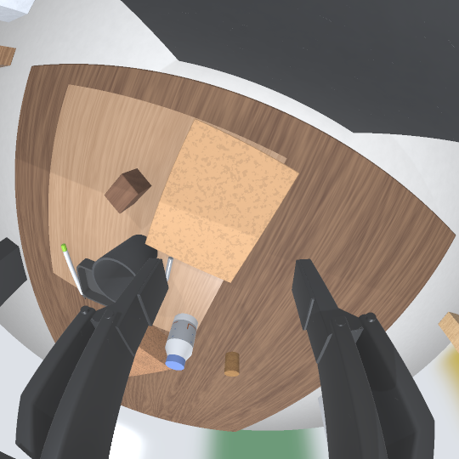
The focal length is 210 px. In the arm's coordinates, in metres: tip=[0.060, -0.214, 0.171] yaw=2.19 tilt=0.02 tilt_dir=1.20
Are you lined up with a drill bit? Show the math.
Drill bit: at (168, 267)
Where the gripper would land: (234, 215)
Offset right in the picture: about -0.100 m
Offset up in the picture: about -0.092 m
Picture right, in the arm's axes = (cos(yaw), sin(yaw)) = (cos(2.19), sin(2.19)) = (-0.580, 0.814)
Picture up, in the arm's axes = (-sin(yaw), cos(yaw)) = (-0.814, -0.580)
Move = offset right * picture right + offset up * picture up = -0.100 * (-0.580, 0.814) + (-0.092) * (-0.814, -0.580) = (0.133, -0.028) m
New position = tip + move = (0.060, -0.214) + (0.133, -0.028) = (0.193, -0.242) m
Length of the move = sqrt(0.133^2 + (-0.028)^2) = 0.136 m
Lined up (within 0.02 m)? 0.136 >= 0.02, so no
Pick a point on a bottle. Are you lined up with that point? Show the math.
Bottle: at (180, 341)
Where the gripper would land: (234, 215)
Offset right in the picture: about -0.089 m
Offset up in the picture: about -0.199 m
Picture right, in the arm's axes = (cos(yaw), sin(yaw)) = (cos(2.19), sin(2.19)) = (-0.580, 0.814)
Picture up, in the arm's axes = (-sin(yaw), cos(yaw)) = (-0.814, -0.580)
Move = offset right * picture right + offset up * picture up = -0.089 * (-0.580, 0.814) + (-0.199) * (-0.814, -0.580) = (0.214, 0.043) m
New position = tip + move = (0.060, -0.214) + (0.214, 0.043) = (0.274, -0.171) m
Length of the move = sqrt(0.214^2 + 0.043^2) = 0.218 m
Lined up (within 0.02 m)? 0.218 >= 0.02, so no
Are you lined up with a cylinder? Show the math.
Cylinder: at (231, 364)
Where the gripper would land: (234, 215)
Offset right in the picture: about -0.015 m
Offset up in the picture: about -0.319 m
Picture right, in the arm's axes = (cos(yaw), sin(yaw)) = (cos(2.19), sin(2.19)) = (-0.580, 0.814)
Picture up, in the arm's axes = (-sin(yaw), cos(yaw)) = (-0.814, -0.580)
Move = offset right * picture right + offset up * picture up = -0.015 * (-0.580, 0.814) + (-0.319) * (-0.814, -0.580) = (0.268, 0.173) m
New position = tip + move = (0.060, -0.214) + (0.268, 0.173) = (0.328, -0.041) m
Length of the move = sqrt(0.268^2 + 0.173^2) = 0.319 m
Lined up (within 0.02 m)? 0.319 >= 0.02, so no
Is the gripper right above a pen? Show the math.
Pen: at (71, 267)
Where the gripper would land: (234, 215)
Offset right in the picture: about -0.312 m
Offset up in the picture: about -0.108 m
Picture right, in the arm's axes = (cos(yaw), sin(yaw)) = (cos(2.19), sin(2.19)) = (-0.580, 0.814)
Picture up, in the arm's axes = (-sin(yaw), cos(yaw)) = (-0.814, -0.580)
Move = offset right * picture right + offset up * picture up = -0.312 * (-0.580, 0.814) + (-0.108) * (-0.814, -0.580) = (0.269, -0.191) m
New position = tip + move = (0.060, -0.214) + (0.269, -0.191) = (0.329, -0.405) m
Length of the move = sqrt(0.269^2 + (-0.191)^2) = 0.330 m
Lined up (within 0.02 m)? 0.330 >= 0.02, so no
